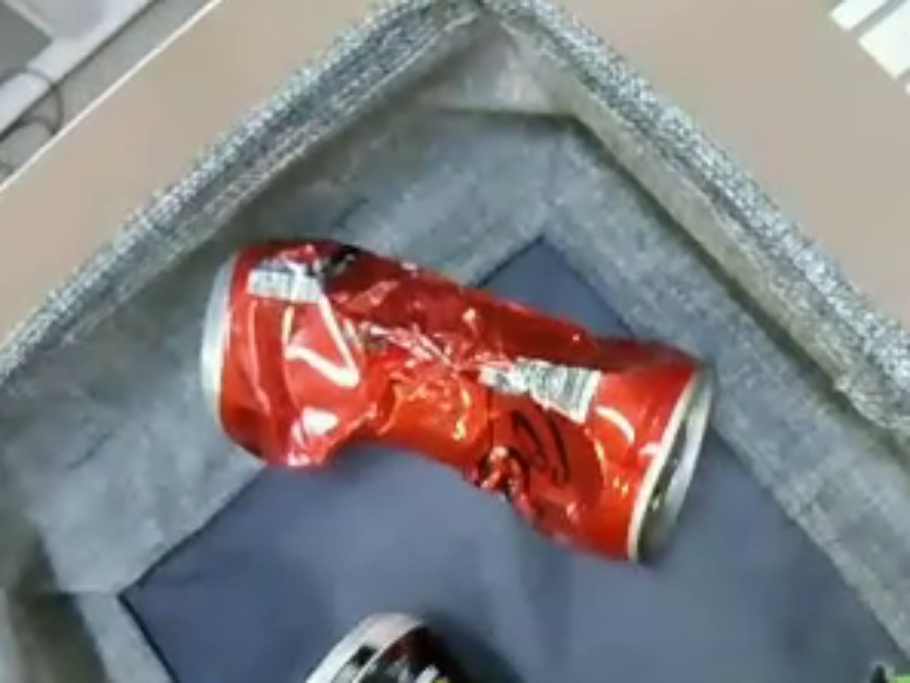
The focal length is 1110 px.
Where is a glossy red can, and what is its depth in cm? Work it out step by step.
Position in the image: (458, 390)
Edges: (207, 326), (694, 462)
Size in pixels = √((694 - 207)² + (462 - 326)²) = 506 px
Actual size ≈ 12.0 cm
Depth = focal length · actual size / size in pixels = 1110 · 12.0 / 506 = 26.3 cm
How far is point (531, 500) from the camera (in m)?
0.258
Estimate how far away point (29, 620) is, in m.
0.299
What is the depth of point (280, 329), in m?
0.267
